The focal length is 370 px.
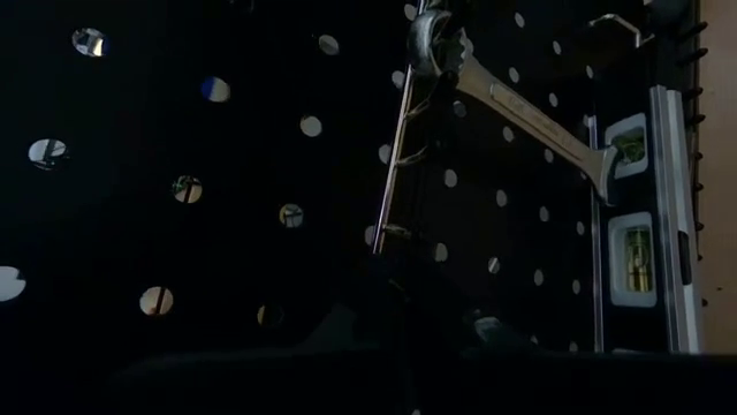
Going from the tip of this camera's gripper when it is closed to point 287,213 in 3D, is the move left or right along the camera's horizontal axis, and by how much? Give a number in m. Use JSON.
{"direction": "left", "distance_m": 0.034}

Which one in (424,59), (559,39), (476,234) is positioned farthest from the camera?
(559,39)

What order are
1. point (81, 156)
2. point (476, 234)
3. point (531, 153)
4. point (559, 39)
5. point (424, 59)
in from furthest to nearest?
point (559, 39), point (531, 153), point (476, 234), point (424, 59), point (81, 156)

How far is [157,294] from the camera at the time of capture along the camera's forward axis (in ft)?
0.283

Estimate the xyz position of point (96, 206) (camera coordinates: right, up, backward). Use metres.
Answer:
(-0.060, 0.001, -0.081)

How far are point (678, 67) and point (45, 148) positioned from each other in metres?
0.297

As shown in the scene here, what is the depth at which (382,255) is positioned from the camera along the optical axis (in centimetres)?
12.0

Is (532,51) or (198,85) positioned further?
(532,51)

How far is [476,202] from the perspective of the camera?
154 mm

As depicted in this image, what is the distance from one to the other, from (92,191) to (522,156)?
0.166 m

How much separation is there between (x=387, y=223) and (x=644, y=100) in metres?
0.189

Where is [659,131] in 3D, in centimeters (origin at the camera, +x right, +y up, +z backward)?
(15.6, 4.3, -20.0)

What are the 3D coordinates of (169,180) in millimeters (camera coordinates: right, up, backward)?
(-48, 7, -89)

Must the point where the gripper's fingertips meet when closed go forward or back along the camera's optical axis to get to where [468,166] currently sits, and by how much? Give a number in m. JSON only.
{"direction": "forward", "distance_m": 0.042}

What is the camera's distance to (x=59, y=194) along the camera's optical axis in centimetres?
7.8

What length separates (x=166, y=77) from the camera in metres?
0.090

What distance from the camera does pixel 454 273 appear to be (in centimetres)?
14.0

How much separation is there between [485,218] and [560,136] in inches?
2.41

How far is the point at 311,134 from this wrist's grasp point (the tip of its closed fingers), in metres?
0.050

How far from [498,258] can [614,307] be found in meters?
0.095

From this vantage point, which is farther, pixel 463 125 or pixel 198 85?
pixel 463 125

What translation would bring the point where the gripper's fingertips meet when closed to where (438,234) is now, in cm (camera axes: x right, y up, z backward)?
(1.5, 1.0, -2.8)

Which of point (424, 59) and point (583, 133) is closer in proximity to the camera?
point (424, 59)

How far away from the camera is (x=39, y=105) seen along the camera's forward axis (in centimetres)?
7.7

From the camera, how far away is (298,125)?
108 mm

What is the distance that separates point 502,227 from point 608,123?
122 millimetres

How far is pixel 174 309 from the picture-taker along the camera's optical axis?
0.289ft
